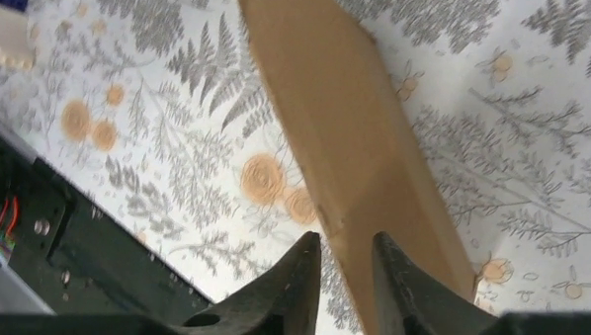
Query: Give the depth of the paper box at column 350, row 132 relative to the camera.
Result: about 19 centimeters
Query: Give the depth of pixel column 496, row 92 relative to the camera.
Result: about 26 centimeters
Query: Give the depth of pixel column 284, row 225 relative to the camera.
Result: about 33 centimeters
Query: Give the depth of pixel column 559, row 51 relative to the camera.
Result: about 25 centimeters
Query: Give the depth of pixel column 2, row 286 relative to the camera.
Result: about 49 centimeters
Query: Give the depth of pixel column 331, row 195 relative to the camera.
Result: about 18 centimeters
